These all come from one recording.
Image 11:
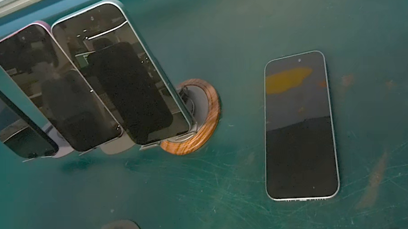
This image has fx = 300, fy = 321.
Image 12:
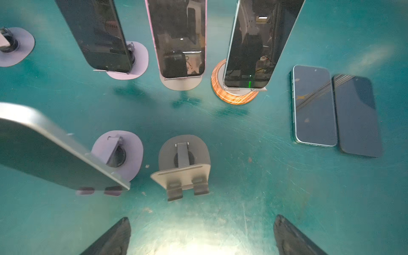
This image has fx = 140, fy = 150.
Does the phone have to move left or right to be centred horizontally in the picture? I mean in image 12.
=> left
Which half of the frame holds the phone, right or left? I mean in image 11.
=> right
